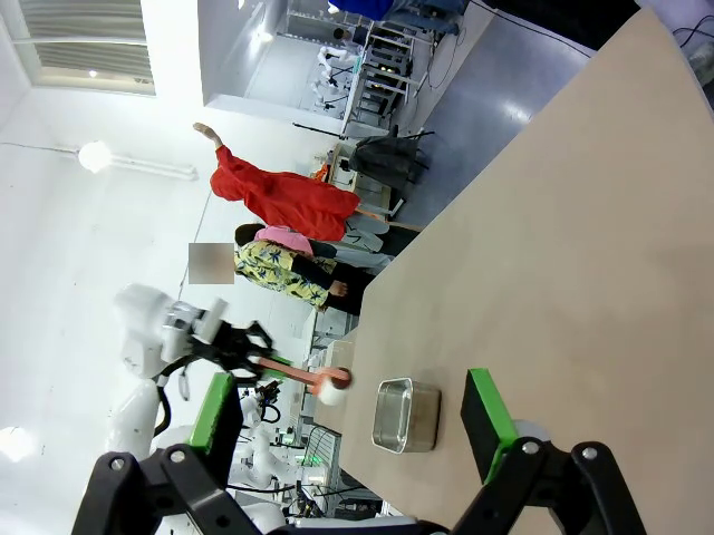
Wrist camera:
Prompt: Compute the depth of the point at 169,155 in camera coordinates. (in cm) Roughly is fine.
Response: ~424 centimetres

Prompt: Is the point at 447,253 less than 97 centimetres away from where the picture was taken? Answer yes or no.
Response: yes

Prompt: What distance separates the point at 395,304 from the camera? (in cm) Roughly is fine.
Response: ~100 centimetres

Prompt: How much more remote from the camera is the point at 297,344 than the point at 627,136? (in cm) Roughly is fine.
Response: ~436 centimetres

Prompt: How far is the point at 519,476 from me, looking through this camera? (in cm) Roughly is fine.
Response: ~9 centimetres

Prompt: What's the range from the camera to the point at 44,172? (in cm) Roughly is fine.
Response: ~397 centimetres

